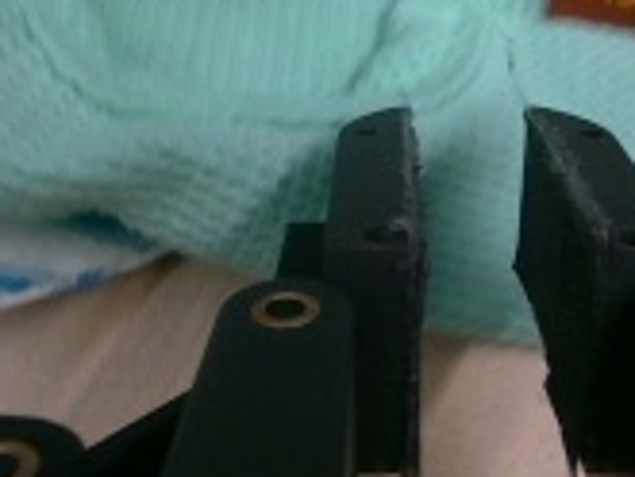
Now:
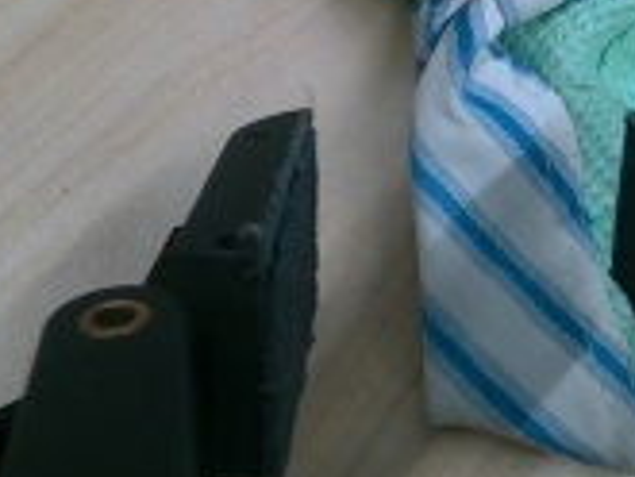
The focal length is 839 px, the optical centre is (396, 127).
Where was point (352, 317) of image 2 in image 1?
hidden
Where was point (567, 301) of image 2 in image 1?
hidden
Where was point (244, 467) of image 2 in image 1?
on the gripper
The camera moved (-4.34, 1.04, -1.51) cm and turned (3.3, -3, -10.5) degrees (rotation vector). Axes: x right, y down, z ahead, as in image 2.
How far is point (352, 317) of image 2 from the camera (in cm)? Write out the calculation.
Match in image 1: hidden, so can't triangulate
Depth by eye ≈ 12.5 cm
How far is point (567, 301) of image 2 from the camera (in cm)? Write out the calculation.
Match in image 1: hidden, so can't triangulate
Depth by eye ≈ 10.0 cm
